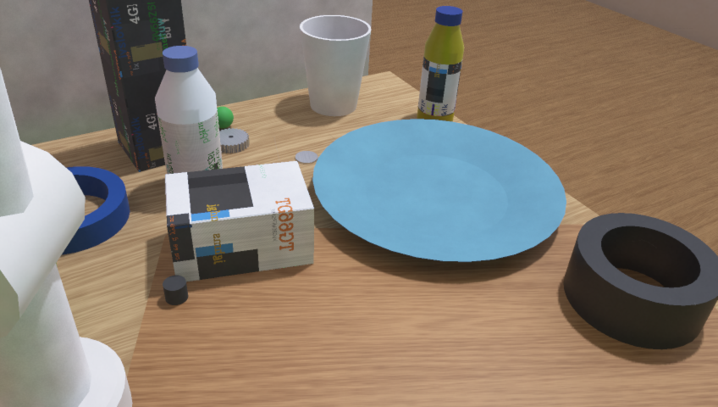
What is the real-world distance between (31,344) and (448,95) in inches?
21.03

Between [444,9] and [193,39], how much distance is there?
32.3 centimetres

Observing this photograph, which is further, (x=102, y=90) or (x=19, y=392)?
(x=102, y=90)

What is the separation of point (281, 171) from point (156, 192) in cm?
15.4

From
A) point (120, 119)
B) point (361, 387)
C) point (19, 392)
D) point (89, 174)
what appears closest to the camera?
point (19, 392)

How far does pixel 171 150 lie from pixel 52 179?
0.863ft

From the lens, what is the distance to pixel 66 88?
0.739m

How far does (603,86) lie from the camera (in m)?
2.414

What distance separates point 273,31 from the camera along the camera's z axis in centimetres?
84.1

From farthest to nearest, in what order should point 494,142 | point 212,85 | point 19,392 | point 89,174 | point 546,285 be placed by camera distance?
point 212,85, point 494,142, point 89,174, point 546,285, point 19,392

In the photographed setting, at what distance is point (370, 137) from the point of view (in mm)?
694

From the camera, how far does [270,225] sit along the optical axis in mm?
503

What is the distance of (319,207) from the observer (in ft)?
2.002

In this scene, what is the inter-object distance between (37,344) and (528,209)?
44.3 centimetres

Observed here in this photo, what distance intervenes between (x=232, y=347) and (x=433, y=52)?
1.358 feet

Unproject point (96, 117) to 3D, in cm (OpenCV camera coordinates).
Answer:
(-33.1, -10.9, 77.7)

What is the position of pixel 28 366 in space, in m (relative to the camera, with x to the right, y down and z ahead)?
(-0.179, 0.088, 0.333)

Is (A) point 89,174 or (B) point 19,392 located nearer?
(B) point 19,392

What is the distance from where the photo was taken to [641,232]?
53.0cm

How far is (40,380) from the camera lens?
34.2 cm

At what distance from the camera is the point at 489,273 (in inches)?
21.31

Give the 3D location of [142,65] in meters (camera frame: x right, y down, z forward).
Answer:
(-0.207, -0.132, 0.588)
